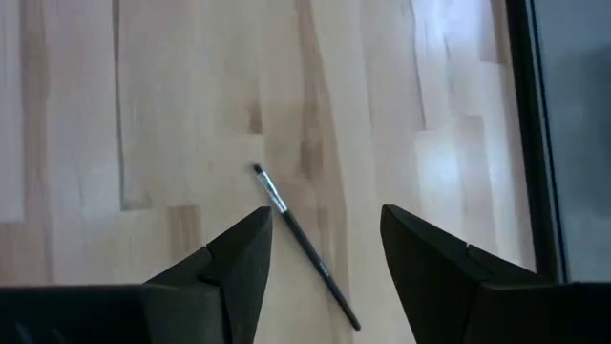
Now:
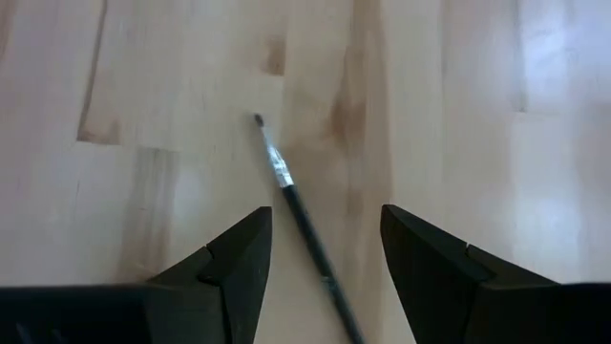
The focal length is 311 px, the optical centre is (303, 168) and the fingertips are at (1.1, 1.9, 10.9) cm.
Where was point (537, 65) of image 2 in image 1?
[430, 96]
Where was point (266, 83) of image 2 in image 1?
[251, 141]
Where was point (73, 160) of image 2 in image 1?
[121, 226]
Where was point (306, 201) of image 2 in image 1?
[297, 220]
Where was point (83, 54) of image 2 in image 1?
[110, 141]
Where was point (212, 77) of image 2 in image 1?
[211, 144]
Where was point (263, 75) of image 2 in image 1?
[248, 135]
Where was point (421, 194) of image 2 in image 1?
[365, 205]
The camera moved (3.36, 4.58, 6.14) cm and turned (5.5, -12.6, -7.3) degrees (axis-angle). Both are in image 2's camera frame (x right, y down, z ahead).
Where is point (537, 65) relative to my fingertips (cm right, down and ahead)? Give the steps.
In image 1: (430, 96)
Lens distortion: small
With the camera's turn undone = (430, 96) rotated by (-5.5, 12.6, 7.3) degrees = (524, 143)
Disparity in y = 143 - 65 = 78 px
Pixels from centre = 143 - 168 = -25 px
Depth = (focal length × move down - pixels from centre × move ahead) / disparity = (311 × 4.58 - (-25) × 6.14) / 78 = (1424.38 - (-153.5)) / 78 = 1577.88 / 78 = 20.2 cm
Right of the camera ≈ 15.5 cm
Down from the camera ≈ -6.8 cm
From the fingertips = (right, down, depth) - fingertips = (15.5, -6.8, 20.2) - (1.1, 1.9, 10.9) = (14.4, -8.7, 9.3) cm
Is that point where the fingertips would close? no
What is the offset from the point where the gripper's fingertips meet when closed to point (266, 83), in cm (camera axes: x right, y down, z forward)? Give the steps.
In image 1: (251, 141)
Lens distortion: small
With the camera's turn undone = (251, 141) rotated by (-5.5, 12.6, 7.3) degrees = (322, 169)
Disparity in y = 169 - 83 = 86 px
Pixels from centre = 169 - 168 = 1 px
Depth = (focal length × move down - pixels from centre × move ahead) / disparity = (311 × 4.58 - 1 × 6.14) / 86 = (1424.38 - 6.14) / 86 = 1418.24 / 86 = 16.5 cm
Right of the camera = (x - centre x) × depth / focal length = (266 - 303) × 16.5 / 311 = -2.0 cm
Down from the camera = (y - centre y) × depth / focal length = (83 - 168) × 16.5 / 311 = -4.5 cm
From the fingertips = (right, down, depth) - fingertips = (-2.0, -4.5, 16.5) - (1.1, 1.9, 10.9) = (-3.1, -6.4, 5.6) cm
Is that point where the fingertips would close? no
